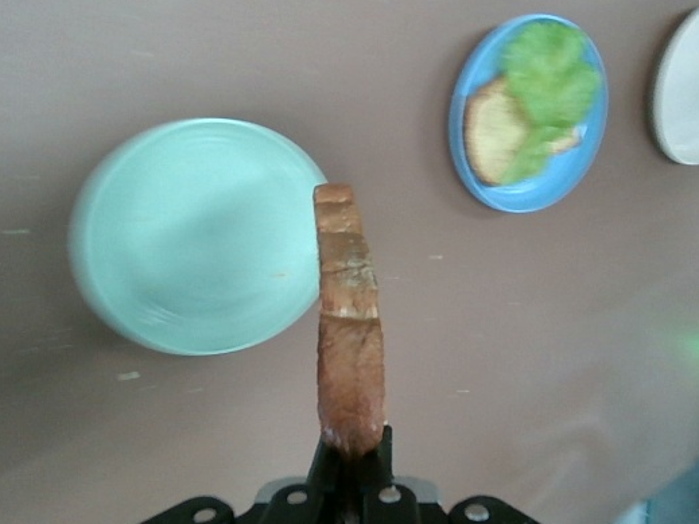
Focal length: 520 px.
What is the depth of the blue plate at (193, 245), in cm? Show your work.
True span: about 19.6 cm
Edges: (187, 354), (203, 119)
Apparent span = sqrt((203 - 187)^2 + (354 - 119)^2) = 236 px
Distance from the camera = focal length * true span / apparent span = 520 * 19.6 / 236 = 43.2 cm
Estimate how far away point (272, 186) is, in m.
0.449
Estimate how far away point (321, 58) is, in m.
0.442
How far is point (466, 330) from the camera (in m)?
0.622
